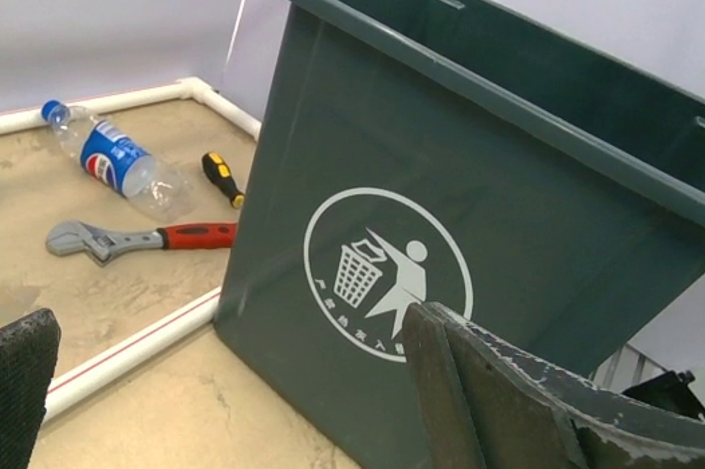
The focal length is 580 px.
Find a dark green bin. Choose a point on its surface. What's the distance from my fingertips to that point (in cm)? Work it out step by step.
Where the fingertips would meet: pixel (241, 313), depth ≈ 14.8 cm
Dark green bin: pixel (465, 140), depth ≈ 32.9 cm
Ahead = object depth - fingertip depth = 32.9 - 14.8 = 18.1 cm
Right of the fingertips ≈ 11.9 cm
Down from the fingertips ≈ -6.8 cm
Total distance = sqrt(ahead^2 + right^2 + down^2) = sqrt(18.1^2 + 11.9^2 + (-6.8)^2) = 22.7 cm
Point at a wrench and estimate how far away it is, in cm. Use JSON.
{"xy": [75, 237], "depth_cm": 60.6}
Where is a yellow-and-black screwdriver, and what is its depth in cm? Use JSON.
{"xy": [217, 173], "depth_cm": 77.7}
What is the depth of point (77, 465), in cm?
42.9
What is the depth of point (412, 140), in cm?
35.1
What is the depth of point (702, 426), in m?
0.073
